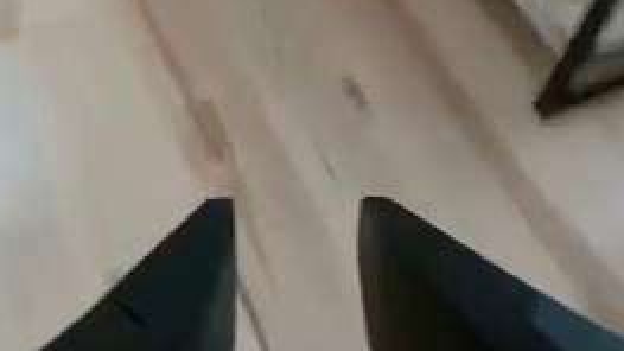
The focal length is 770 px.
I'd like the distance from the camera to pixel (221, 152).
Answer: I'd say 327 mm.
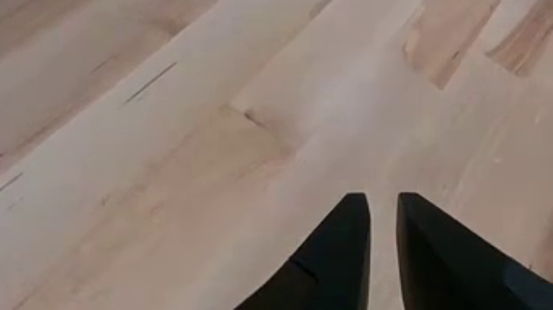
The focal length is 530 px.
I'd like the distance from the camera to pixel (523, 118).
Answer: I'd say 306 mm.
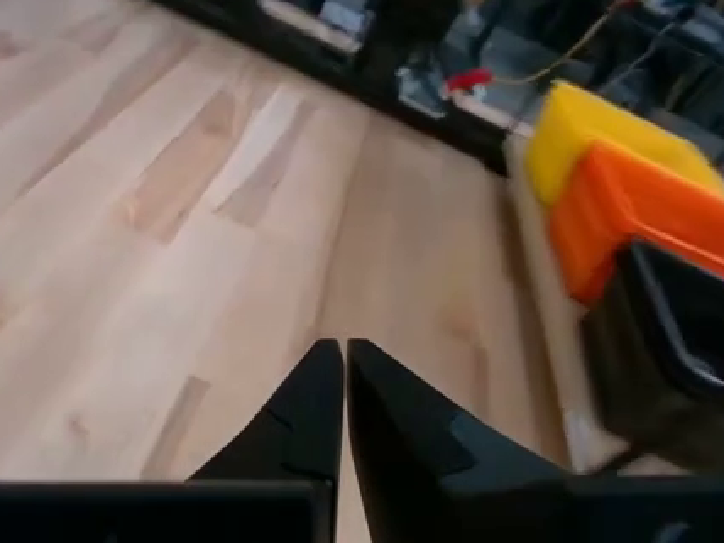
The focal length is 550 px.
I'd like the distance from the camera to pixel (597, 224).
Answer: I'd say 391 mm.
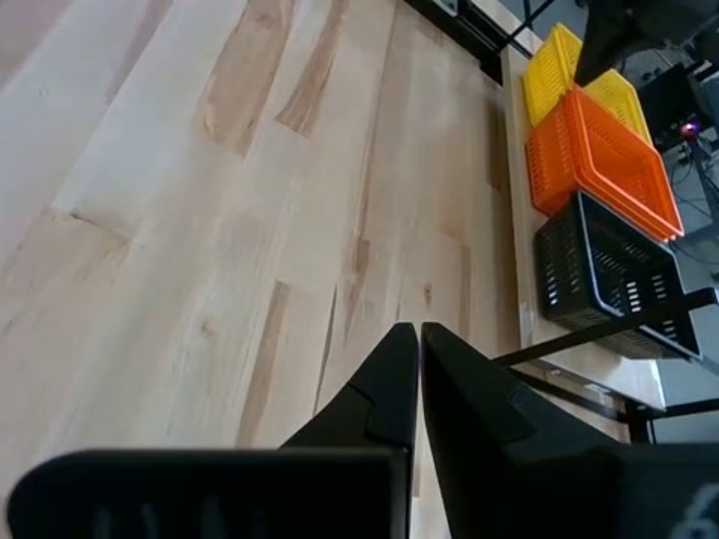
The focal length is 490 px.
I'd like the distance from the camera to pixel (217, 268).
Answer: I'd say 301 mm.
